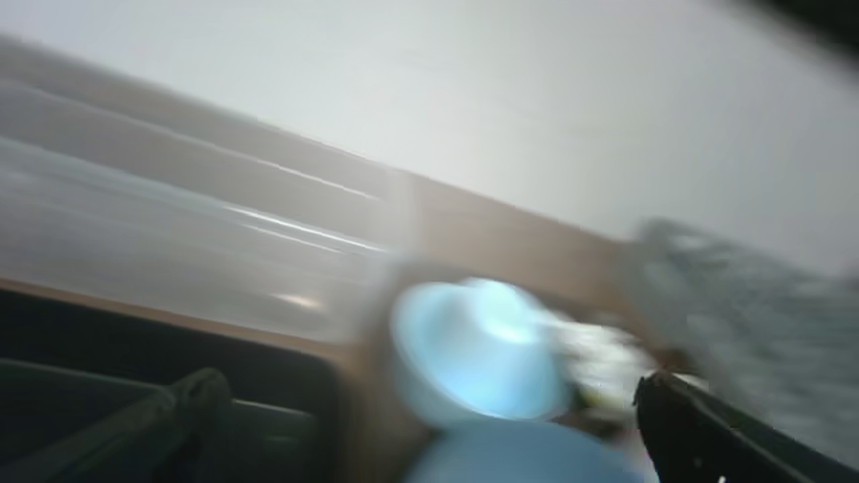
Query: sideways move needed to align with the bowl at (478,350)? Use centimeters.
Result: right 2.9 cm
